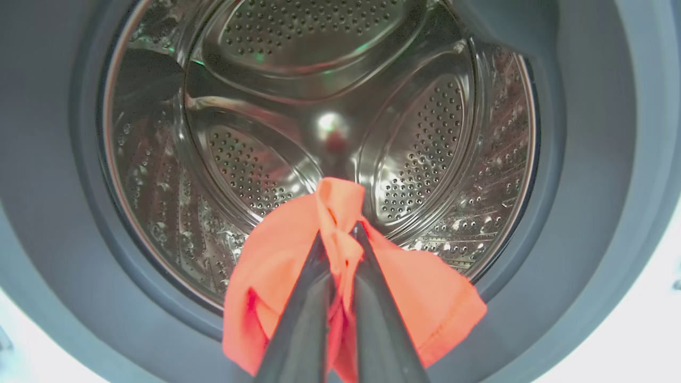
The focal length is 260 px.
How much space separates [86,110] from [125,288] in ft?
0.44

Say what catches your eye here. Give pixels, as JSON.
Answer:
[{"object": "steel drum", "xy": [330, 80]}]

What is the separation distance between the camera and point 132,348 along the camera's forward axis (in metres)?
0.18

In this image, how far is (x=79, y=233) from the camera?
170mm

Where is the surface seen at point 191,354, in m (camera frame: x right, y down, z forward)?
(-0.119, 0.116, 0.196)

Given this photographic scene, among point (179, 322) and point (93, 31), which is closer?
point (93, 31)

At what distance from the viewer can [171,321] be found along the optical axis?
0.21 m

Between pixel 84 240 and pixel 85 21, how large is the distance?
0.14 meters

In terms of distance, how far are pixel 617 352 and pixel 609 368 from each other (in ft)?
0.05

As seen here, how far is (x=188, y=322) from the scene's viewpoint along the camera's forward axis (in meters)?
0.21

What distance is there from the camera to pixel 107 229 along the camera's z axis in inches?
7.69

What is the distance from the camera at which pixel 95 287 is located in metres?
0.17

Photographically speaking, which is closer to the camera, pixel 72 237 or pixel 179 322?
pixel 72 237

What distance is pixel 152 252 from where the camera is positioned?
230mm

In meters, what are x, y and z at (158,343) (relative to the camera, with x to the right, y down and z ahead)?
(-0.139, 0.104, 0.188)

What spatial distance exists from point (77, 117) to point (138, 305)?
144mm

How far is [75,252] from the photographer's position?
16.5 cm
